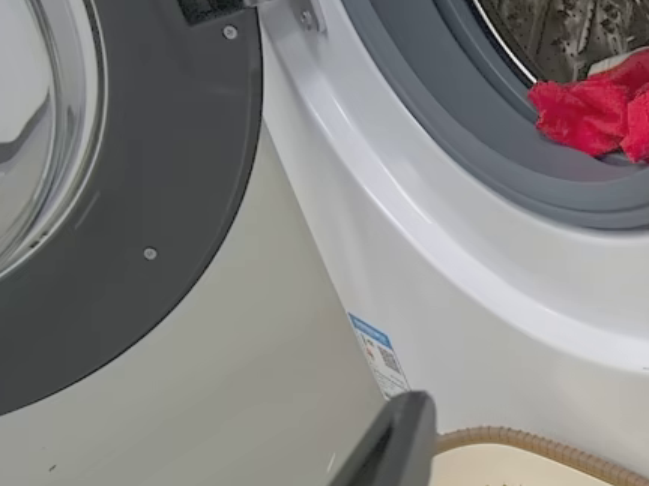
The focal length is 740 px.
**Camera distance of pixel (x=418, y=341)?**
57.8 cm

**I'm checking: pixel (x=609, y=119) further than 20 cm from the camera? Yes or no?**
yes

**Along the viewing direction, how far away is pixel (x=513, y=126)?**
42.7 cm

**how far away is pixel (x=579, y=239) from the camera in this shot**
37.3 cm

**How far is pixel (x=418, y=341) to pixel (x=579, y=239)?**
22.9 cm

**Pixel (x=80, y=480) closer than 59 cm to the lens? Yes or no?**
no

